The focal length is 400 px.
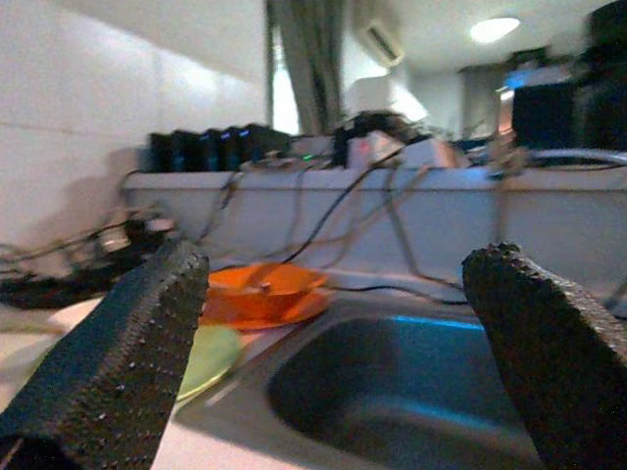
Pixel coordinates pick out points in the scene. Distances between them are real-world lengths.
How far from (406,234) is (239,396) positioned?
0.393m

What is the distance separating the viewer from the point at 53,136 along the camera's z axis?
82.7 cm

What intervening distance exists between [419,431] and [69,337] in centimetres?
60.6

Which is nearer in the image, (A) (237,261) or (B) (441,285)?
(B) (441,285)

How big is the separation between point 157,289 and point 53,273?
91.3 cm

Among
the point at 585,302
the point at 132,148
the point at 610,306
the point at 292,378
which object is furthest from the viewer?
the point at 132,148

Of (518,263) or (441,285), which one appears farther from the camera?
(441,285)

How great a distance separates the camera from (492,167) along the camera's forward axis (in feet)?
1.340

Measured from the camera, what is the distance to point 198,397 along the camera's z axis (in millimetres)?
377

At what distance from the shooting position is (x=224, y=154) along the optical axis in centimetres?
89.8

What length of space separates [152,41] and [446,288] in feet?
3.146

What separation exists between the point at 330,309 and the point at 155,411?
569mm

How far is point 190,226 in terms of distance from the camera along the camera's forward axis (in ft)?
2.935

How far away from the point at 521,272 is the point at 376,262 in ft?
2.045

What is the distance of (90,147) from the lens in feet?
2.941

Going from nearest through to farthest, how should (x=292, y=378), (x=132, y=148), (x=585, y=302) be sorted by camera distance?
1. (x=585, y=302)
2. (x=292, y=378)
3. (x=132, y=148)

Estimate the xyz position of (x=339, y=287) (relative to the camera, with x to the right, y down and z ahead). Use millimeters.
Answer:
(51, 108, 733)

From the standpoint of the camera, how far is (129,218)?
886mm

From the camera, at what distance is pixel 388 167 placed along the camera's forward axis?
2.165 feet

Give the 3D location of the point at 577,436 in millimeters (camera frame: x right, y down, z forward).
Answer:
(45, 35, 66)

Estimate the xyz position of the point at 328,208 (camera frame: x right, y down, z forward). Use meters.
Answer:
(0.031, -0.039, 0.720)

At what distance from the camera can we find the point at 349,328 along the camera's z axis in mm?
593

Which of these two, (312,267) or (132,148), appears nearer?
(312,267)
